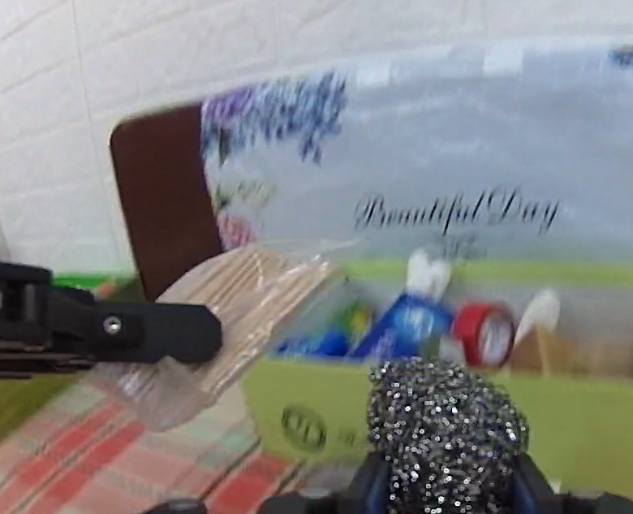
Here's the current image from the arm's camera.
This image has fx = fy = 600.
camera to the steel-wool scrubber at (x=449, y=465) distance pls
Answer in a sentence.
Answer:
Seen from the camera, the steel-wool scrubber at (x=449, y=465) lies at a depth of 4.8 in.
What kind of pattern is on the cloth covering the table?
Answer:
A plaid pattern
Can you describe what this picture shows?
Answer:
A gripper is near a shiny scrubber and a clear bag of thin wooden sticks, with an open box of assorted items on a table behind them.
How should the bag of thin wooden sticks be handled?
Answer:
Grip it gently around the middle so the sticks don't snap or poke through the thin plastic.
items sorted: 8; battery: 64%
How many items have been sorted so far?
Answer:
So far, 8 items have been sorted.
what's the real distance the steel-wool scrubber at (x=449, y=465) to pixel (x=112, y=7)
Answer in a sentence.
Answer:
A string stretched from the steel-wool scrubber at (x=449, y=465) to pixel (x=112, y=7) would measure 26.0 in.
